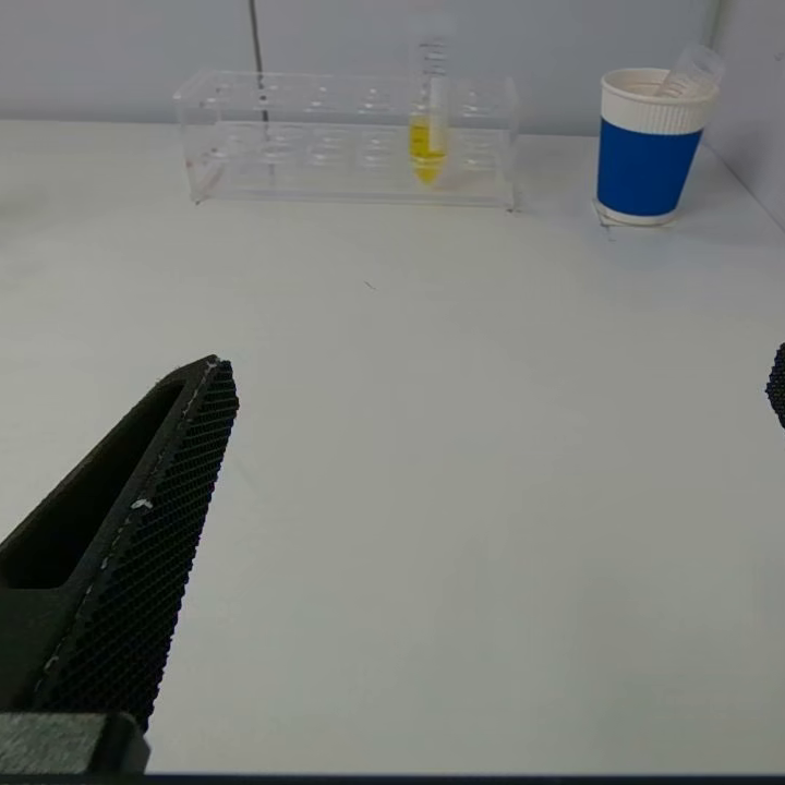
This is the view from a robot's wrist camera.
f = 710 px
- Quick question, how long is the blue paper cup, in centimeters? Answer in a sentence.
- The maximum extent of the blue paper cup is roughly 11.1 cm.
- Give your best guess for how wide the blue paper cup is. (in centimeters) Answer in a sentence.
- The physical width of the blue paper cup comes out to 6.3 cm.
